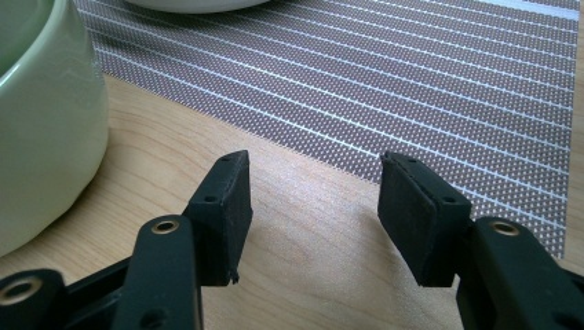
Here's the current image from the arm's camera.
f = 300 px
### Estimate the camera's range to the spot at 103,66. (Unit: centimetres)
It's roughly 16.7 cm from the lens.

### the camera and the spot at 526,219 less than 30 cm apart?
Yes

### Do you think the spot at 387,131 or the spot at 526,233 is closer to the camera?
The spot at 526,233 is closer.

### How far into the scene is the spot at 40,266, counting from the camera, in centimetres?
Estimated at 10.8 cm.

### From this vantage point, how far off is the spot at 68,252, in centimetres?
About 11.0 cm from the camera.

